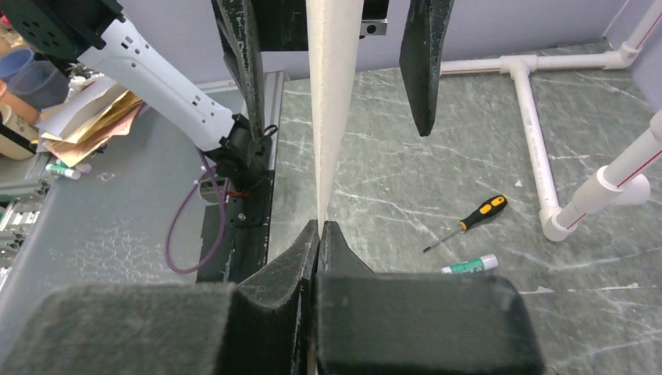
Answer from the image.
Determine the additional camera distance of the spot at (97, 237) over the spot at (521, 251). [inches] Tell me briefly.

Just about 4.9 inches.

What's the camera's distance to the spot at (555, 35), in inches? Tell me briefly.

Close to 28.6 inches.

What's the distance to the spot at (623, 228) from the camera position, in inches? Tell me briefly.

I'd estimate 20.1 inches.

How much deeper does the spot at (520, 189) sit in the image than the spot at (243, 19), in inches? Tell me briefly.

Around 16.3 inches, I think.

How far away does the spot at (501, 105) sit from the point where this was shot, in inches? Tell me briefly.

The camera is 26.1 inches from the spot at (501, 105).

